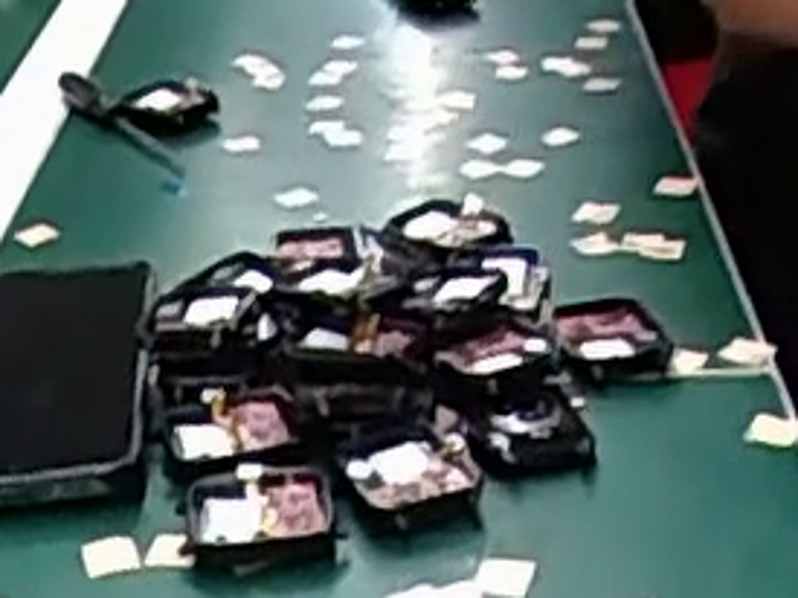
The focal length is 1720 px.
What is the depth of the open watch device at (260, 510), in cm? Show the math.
Edges: (185, 514), (332, 498)
True span ≈ 4.4 cm
Apparent span = √((332 − 185)² + (514 − 498)²) = 148 px
Distance from the camera = focal length × true span / apparent span = 1720 × 4.4 / 148 = 51.1 cm
